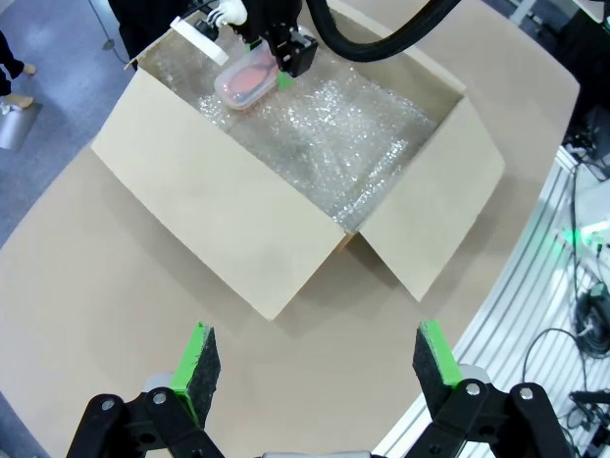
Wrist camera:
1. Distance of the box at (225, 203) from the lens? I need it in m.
Estimated at 0.378 meters.
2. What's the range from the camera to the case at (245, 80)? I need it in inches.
Close to 18.6 inches.
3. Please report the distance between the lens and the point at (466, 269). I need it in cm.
46.3 centimeters or so.
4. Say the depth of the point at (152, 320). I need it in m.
About 0.413 meters from the camera.
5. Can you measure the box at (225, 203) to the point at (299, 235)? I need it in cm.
Best guess: 9.0 centimeters.
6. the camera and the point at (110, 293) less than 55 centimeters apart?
Yes
